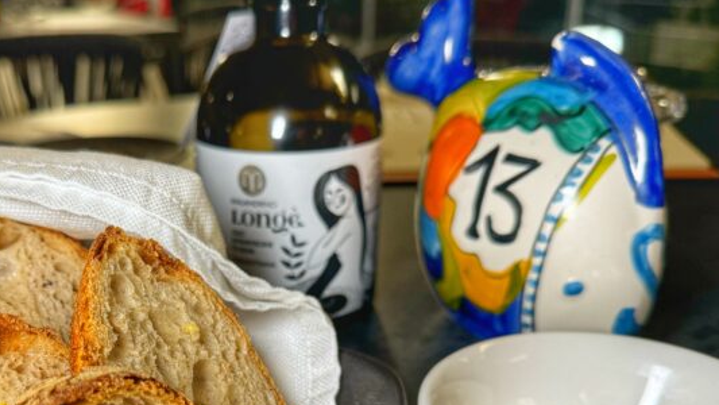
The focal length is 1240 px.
[INFO] the ceramic jug seen at <534, 182> distance to camera (millimeters): 536
[INFO] sensor-to-bottle label seen at <300, 216> distance (millimeters): 552
[INFO] required jaw opening for the bottle label seen at <300, 216> (millimeters): 70
